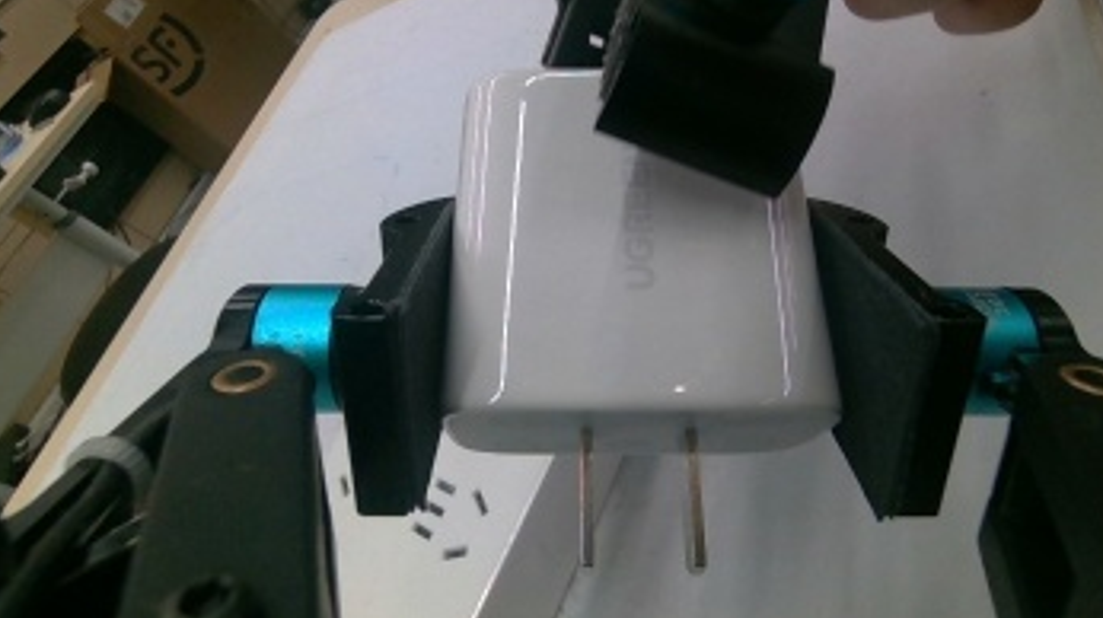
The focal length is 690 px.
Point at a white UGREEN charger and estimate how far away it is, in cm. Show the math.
Pixel: (635, 339)
Edges: (454, 259), (814, 267)
Size in pixels = √((814 − 454)² + (267 − 259)²) = 360 px
True size ≈ 4.9 cm
Distance from the camera = focal length × true size ÷ size in pixels = 690 × 4.9 ÷ 360 = 9.4 cm
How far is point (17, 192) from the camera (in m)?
1.249
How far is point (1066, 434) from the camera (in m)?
0.060
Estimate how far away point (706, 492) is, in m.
0.183
